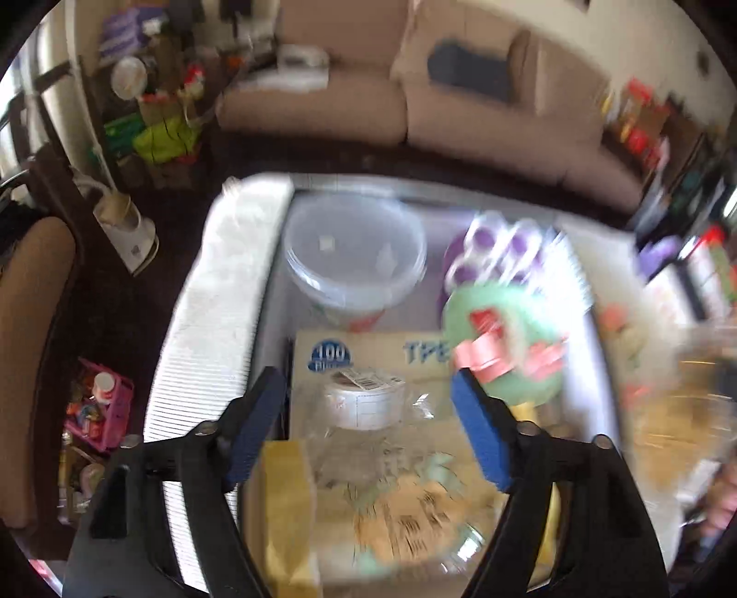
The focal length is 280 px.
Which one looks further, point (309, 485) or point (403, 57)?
point (403, 57)

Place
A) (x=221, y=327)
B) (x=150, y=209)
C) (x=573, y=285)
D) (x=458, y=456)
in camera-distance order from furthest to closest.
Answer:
(x=150, y=209) → (x=221, y=327) → (x=573, y=285) → (x=458, y=456)

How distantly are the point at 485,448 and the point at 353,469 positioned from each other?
102mm

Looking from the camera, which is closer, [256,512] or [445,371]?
[256,512]

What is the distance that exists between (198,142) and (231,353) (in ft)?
3.25

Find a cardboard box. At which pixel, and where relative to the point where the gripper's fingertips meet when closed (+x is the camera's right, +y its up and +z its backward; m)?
(369, 354), offset (0.003, -0.018, -0.124)

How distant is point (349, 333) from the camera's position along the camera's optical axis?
0.26 m

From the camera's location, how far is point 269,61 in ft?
2.67

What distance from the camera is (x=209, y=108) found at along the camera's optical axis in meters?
0.69

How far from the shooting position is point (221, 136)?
2.497ft

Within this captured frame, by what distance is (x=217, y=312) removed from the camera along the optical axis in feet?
0.94

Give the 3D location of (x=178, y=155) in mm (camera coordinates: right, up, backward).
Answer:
(-725, 546, -817)

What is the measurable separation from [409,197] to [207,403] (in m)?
0.28

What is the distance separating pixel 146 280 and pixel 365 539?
960mm

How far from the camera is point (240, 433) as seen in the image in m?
0.07

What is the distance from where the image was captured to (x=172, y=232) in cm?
83.7

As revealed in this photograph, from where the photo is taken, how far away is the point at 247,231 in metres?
0.35

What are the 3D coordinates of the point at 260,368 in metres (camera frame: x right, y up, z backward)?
(-0.065, -0.044, -0.163)
